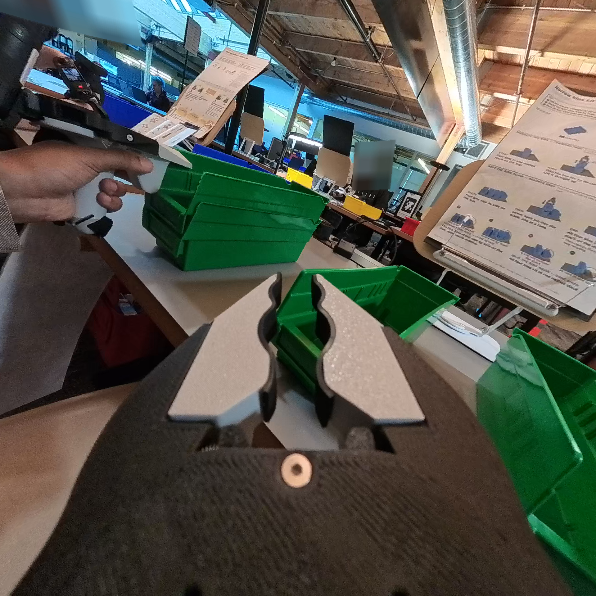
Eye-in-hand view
(1) Which is farther from the spot the photo was taken from, the loose bin near (403, 296) or point (546, 26)? Reply in plain English.
Solution: Given the loose bin near (403, 296) and point (546, 26), the farther one from the lens is point (546, 26).
(2) Estimate depth: point (126, 405). I need it in cm. A rough figure will do. Reply in plain English.
Solution: Seen from the camera, point (126, 405) lies at a depth of 7 cm.
(3) between point (497, 22) and point (106, 288) which is further from camera
Reply in plain English.
Solution: Between point (497, 22) and point (106, 288), the object deeper in the scene is point (497, 22).
(4) Depth to point (562, 463), please. I need it in cm. A rough figure will do. Reply in plain English.
Solution: The depth at point (562, 463) is 15 cm.
(5) whether point (387, 252) is farther from the viewer than point (433, 27)
Reply YES or NO.
Solution: NO
(6) Estimate the distance that separates point (106, 288) and the loose bin near (403, 296). I need it in cm. A rough figure will do. Reply in plain English.
Solution: Straight-line distance, point (106, 288) to the loose bin near (403, 296): 90 cm.
(7) distance from point (546, 26) to point (126, 405) (cm)? A rough figure will do. Reply in plain English.
Solution: The distance from point (546, 26) to point (126, 405) is 527 cm.
